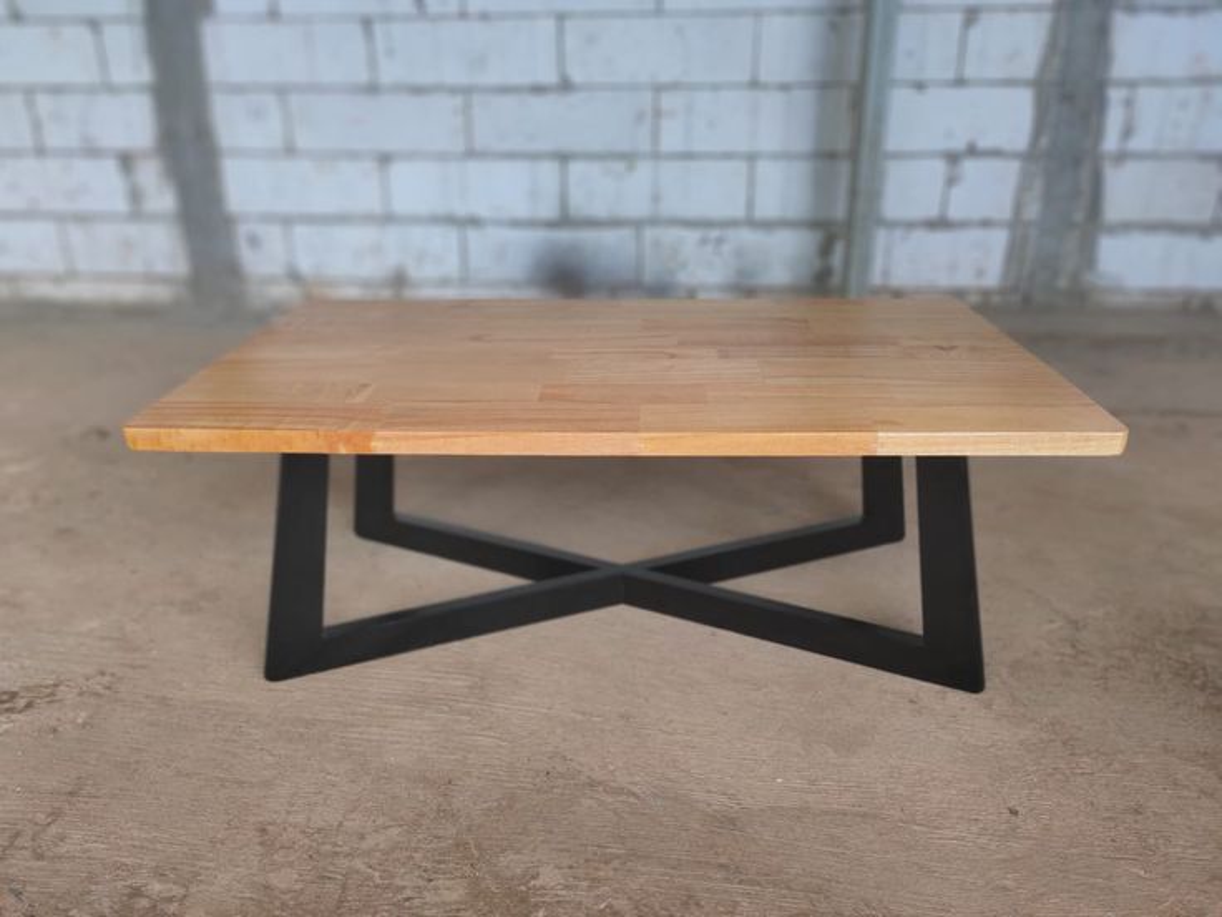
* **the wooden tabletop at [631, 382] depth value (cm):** 152.8
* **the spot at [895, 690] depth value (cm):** 158.1
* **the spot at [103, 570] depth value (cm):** 185.9
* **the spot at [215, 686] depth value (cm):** 160.0
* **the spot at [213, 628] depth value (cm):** 171.5
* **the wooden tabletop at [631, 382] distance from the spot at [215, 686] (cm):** 59.6
